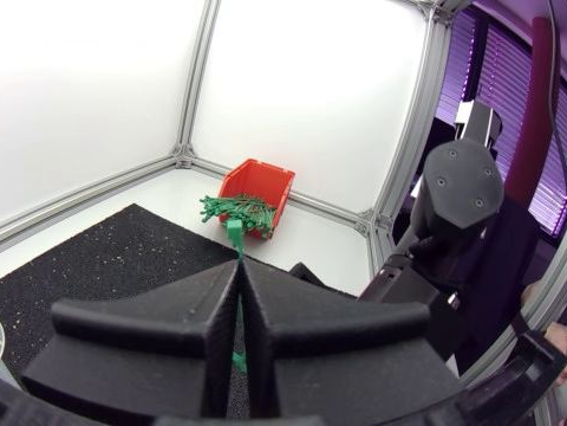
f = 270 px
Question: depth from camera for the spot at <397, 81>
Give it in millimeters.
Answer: 699 millimeters

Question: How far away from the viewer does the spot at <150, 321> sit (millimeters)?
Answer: 37 millimeters

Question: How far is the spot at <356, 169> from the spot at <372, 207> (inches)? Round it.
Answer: 5 inches

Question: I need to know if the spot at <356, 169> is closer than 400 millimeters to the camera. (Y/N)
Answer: N

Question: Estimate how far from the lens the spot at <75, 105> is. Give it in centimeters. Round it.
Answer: 41 centimeters

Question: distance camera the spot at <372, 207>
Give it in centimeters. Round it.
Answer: 85 centimeters

